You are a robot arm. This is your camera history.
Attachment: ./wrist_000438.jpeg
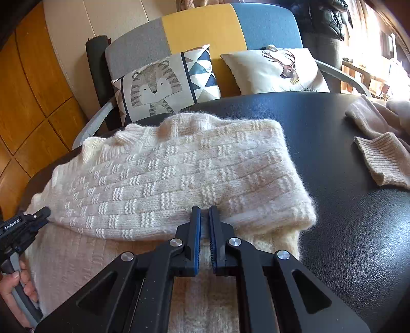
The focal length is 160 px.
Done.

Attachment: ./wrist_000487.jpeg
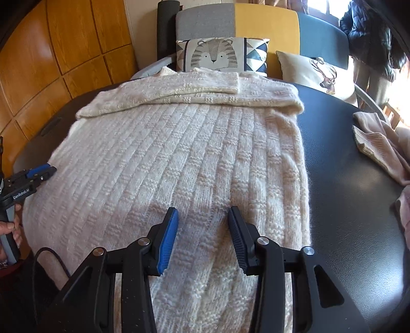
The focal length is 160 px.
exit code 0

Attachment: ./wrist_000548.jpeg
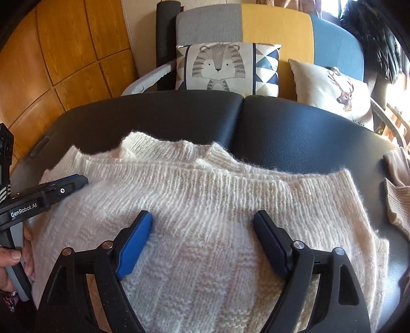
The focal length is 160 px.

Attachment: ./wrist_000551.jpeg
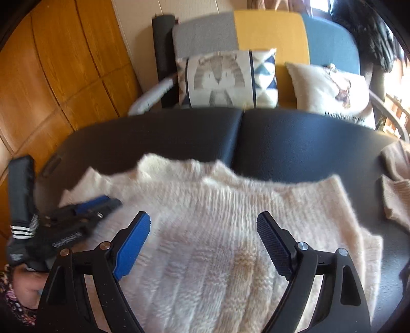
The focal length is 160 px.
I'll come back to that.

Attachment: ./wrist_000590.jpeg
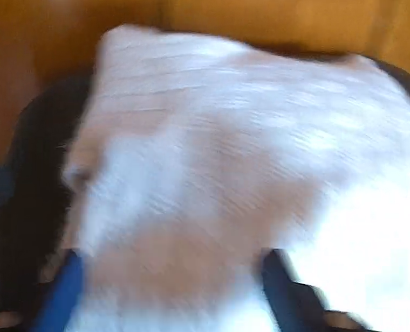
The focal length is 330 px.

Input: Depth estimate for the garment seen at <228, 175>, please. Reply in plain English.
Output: From the viewpoint of this photo, the garment seen at <228, 175> is 0.152 meters away.
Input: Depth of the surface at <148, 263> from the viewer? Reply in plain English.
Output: The distance between the lens and the surface at <148, 263> is 0.126 meters.
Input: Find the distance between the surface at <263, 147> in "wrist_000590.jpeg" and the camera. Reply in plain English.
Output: Relative to the camera, the surface at <263, 147> in "wrist_000590.jpeg" sits at a depth of 0.161 meters.
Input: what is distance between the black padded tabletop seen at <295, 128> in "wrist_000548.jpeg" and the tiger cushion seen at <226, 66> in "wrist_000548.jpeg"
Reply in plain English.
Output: Measured point to point, the black padded tabletop seen at <295, 128> in "wrist_000548.jpeg" and the tiger cushion seen at <226, 66> in "wrist_000548.jpeg" are 0.533 meters apart.
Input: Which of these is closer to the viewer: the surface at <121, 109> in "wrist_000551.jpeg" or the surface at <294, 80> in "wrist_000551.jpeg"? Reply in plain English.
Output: Looking at the surface at <121, 109> in "wrist_000551.jpeg" and the surface at <294, 80> in "wrist_000551.jpeg", what sits nearer the lens is the surface at <294, 80> in "wrist_000551.jpeg".
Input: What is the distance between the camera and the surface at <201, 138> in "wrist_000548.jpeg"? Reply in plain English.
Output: In camera coordinates, the surface at <201, 138> in "wrist_000548.jpeg" has a depth of 0.230 meters.
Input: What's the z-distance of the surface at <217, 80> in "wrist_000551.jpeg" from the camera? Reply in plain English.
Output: The surface at <217, 80> in "wrist_000551.jpeg" appears at a camera distance of 0.651 meters.
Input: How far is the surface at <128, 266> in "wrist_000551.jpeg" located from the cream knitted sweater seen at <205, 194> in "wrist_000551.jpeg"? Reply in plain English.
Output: The cream knitted sweater seen at <205, 194> in "wrist_000551.jpeg" lies at a distance from the surface at <128, 266> in "wrist_000551.jpeg" of about 0.122 meters.
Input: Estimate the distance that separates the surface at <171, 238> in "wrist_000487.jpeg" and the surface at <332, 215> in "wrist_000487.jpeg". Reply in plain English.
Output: The vector from the surface at <171, 238> in "wrist_000487.jpeg" to the surface at <332, 215> in "wrist_000487.jpeg" has a length of 0.165 meters.
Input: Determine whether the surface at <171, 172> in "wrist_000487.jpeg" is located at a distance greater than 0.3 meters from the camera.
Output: No
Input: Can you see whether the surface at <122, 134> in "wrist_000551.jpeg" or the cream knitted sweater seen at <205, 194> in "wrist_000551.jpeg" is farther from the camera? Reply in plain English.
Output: Of the surface at <122, 134> in "wrist_000551.jpeg" and the cream knitted sweater seen at <205, 194> in "wrist_000551.jpeg", the one farther from the camera is the surface at <122, 134> in "wrist_000551.jpeg".
